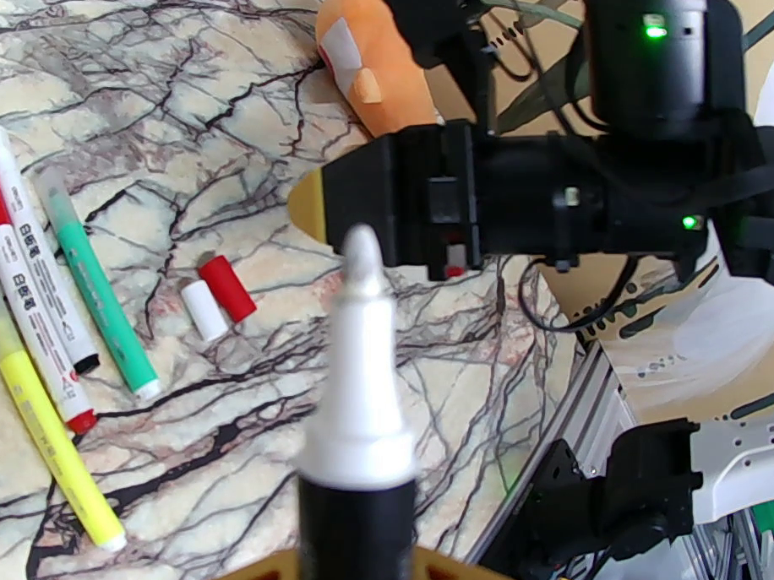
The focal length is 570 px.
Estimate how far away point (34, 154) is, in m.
0.275
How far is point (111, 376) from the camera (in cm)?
25.8
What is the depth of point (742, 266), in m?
0.193
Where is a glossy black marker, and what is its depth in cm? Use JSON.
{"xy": [358, 462], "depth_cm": 5.7}
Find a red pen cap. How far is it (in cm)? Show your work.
Pixel: (219, 275)
Edges: (209, 260), (245, 316)
Size in pixels = √((245 - 209)² + (316 - 260)²) = 67 px
Actual size ≈ 3.8 cm
Depth = focal length × actual size / size in pixels = 570 × 3.8 / 67 = 32.3 cm
